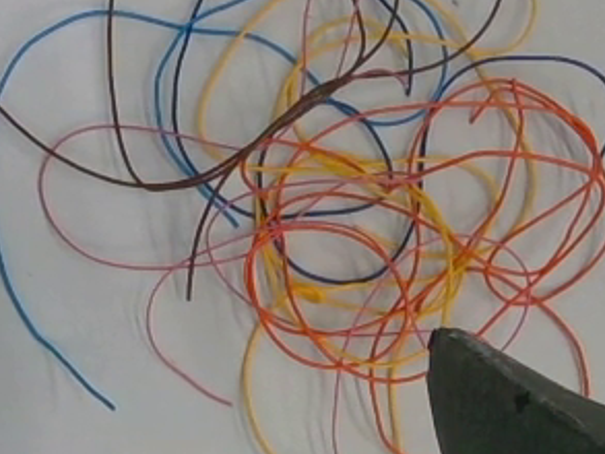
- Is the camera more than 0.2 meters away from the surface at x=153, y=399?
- Yep
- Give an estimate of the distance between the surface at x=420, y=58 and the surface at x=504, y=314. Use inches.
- Best guess: 4.8 inches.
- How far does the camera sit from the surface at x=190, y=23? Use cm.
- That's 35.0 centimeters.
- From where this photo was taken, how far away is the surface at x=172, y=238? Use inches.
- Estimated at 13.3 inches.
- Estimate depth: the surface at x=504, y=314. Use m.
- The surface at x=504, y=314 sits about 0.373 meters away.
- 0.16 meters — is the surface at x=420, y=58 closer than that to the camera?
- Nope
